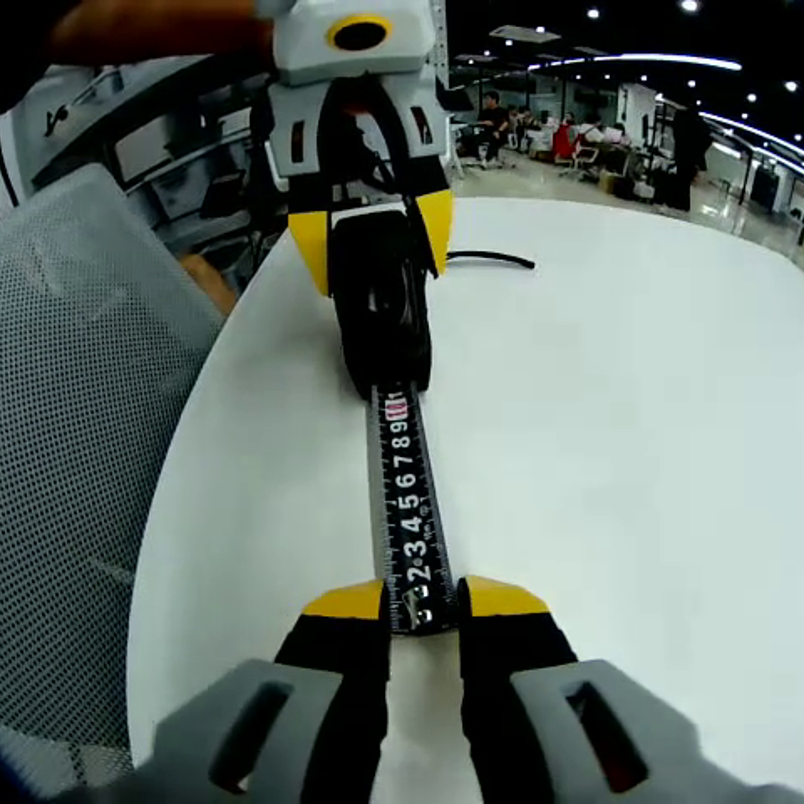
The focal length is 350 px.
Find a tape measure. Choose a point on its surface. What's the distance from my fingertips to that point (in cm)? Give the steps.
Where the fingertips would meet: pixel (438, 575), depth ≈ 12.5 cm
Tape measure: pixel (419, 582), depth ≈ 11.5 cm
Ahead = object depth - fingertip depth = 11.5 - 12.5 = -1.0 cm
Right of the fingertips ≈ -0.7 cm
Down from the fingertips ≈ -0.2 cm
Total distance = sqrt(ahead^2 + right^2 + down^2) = sqrt((-1.0)^2 + (-0.7)^2 + (-0.2)^2) = 1.2 cm
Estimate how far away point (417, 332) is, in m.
0.17
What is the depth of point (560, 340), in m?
0.23
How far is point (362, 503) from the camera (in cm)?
15.4
